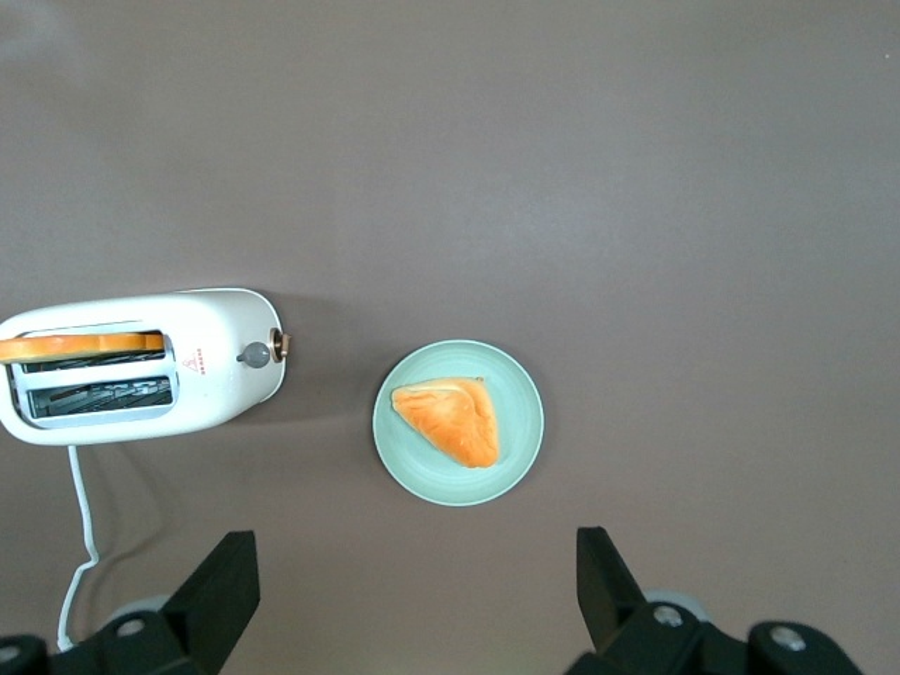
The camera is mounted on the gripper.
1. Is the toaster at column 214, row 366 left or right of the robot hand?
left
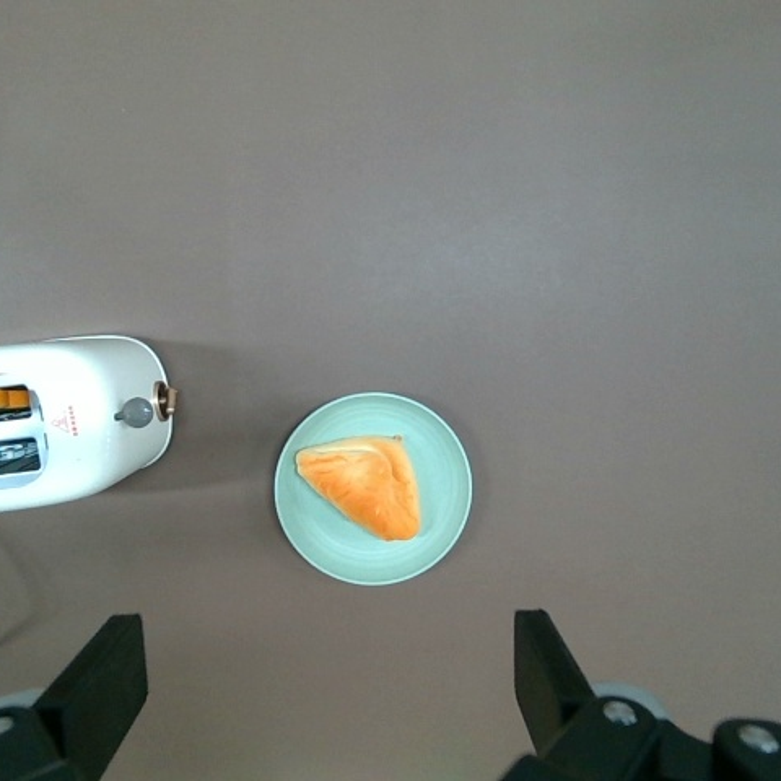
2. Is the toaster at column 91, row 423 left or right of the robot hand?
left
